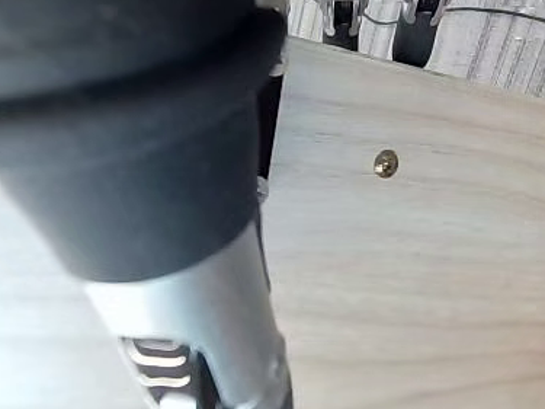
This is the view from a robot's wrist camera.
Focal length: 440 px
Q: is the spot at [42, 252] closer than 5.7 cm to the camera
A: no
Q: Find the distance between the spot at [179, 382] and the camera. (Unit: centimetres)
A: 6.9 cm
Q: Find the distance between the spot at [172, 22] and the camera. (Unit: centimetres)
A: 4.3 cm
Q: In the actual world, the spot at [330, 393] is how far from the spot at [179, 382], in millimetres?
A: 107 mm
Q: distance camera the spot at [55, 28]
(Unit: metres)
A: 0.043 m
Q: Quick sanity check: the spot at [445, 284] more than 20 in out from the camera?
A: no
